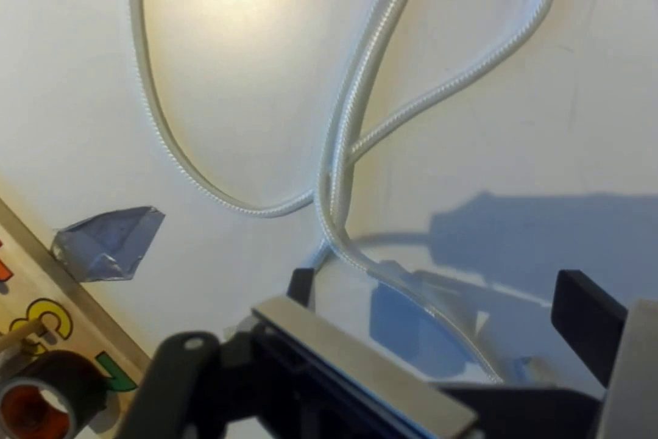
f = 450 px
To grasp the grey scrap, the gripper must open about 3.9 centimeters.
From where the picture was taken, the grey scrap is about 24.6 centimeters away.
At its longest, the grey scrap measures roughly 5.8 centimeters.
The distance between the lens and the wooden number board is 23.8 centimeters.
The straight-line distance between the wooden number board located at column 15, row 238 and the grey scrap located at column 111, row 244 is 4.8 centimeters.
